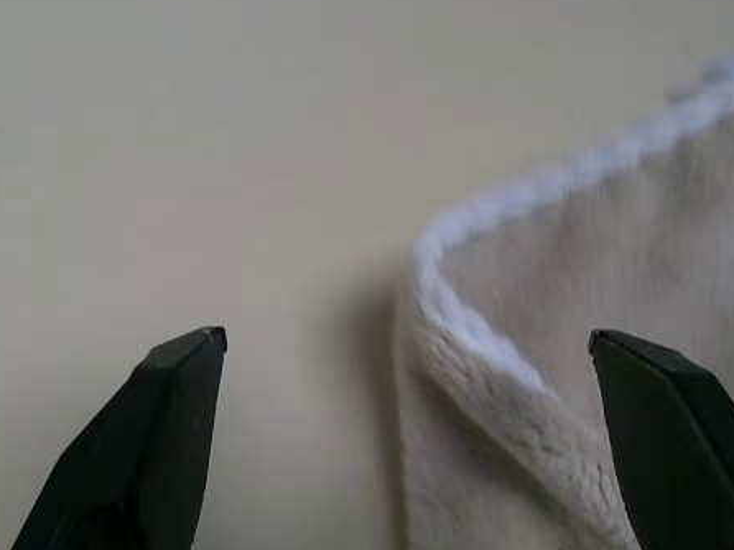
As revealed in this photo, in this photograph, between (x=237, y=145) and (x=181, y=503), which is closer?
(x=181, y=503)

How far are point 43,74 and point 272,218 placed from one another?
0.145m

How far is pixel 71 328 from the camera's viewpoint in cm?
24.3

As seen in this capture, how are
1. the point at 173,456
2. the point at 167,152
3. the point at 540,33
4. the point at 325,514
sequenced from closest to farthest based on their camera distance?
1. the point at 173,456
2. the point at 325,514
3. the point at 167,152
4. the point at 540,33

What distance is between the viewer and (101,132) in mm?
311

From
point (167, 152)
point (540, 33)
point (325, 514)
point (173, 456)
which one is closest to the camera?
point (173, 456)

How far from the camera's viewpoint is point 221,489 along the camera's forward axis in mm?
220

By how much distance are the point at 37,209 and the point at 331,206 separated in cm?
13.3

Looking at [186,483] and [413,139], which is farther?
[413,139]

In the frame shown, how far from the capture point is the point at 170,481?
85mm

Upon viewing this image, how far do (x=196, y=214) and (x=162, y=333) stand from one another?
2.60 inches

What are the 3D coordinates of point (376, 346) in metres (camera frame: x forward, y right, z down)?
(0.274, 0.004, 0.030)

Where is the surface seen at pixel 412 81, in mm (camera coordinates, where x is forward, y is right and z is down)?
(409, 28, -122)

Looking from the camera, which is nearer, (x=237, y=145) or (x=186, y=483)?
(x=186, y=483)

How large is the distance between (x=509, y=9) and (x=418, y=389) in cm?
37.3

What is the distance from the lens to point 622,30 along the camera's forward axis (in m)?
0.538

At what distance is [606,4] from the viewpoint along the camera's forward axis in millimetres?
564

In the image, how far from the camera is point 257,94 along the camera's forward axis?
361 millimetres

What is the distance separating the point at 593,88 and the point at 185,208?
0.313 metres

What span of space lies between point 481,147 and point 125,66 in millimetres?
205

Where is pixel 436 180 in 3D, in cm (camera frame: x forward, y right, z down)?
(35.4, 3.8, -5.1)

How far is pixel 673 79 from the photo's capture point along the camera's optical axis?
50.4 cm

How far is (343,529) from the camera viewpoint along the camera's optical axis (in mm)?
222
